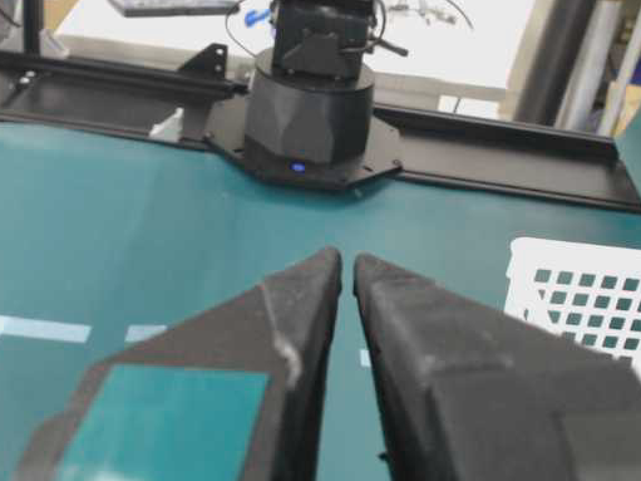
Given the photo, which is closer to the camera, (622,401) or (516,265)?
(622,401)

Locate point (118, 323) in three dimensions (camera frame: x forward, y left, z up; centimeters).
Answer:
(58.6, 14.4, -5.9)

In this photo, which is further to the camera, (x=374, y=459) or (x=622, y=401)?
(x=374, y=459)

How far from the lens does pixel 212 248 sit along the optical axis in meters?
0.688

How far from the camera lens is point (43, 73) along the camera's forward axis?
95.5cm

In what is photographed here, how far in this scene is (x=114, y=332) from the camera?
0.577m

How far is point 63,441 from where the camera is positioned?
0.080 m

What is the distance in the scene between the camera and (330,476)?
1.621ft

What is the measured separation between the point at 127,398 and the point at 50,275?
1.875 feet

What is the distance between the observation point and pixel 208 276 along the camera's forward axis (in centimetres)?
65.1

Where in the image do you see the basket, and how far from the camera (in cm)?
(627, 330), 55.7 cm

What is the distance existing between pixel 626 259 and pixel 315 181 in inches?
13.32

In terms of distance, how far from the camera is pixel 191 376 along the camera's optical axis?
0.088 m

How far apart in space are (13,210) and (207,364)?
64.9 centimetres

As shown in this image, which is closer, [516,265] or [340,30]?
[516,265]

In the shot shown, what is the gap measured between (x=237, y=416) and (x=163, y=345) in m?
0.022

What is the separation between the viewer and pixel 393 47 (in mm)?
1417

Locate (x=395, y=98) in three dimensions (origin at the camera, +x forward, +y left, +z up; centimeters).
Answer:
(137.5, -12.7, 24.0)
